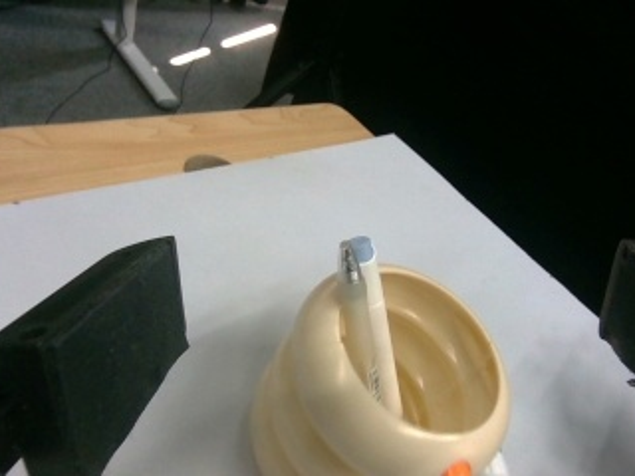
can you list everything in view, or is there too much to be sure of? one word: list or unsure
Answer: unsure
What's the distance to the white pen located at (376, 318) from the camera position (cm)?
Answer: It's about 17.5 cm away.
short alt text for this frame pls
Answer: Pen standing in a cream ringed cup
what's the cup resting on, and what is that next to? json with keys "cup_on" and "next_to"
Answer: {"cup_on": "white surface", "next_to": "light wood surface"}
